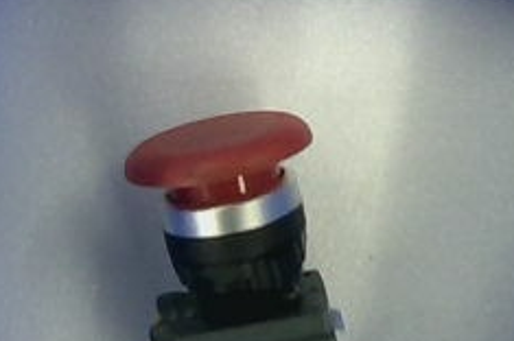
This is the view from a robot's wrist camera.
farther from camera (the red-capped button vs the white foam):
The white foam
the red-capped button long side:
0.037 metres
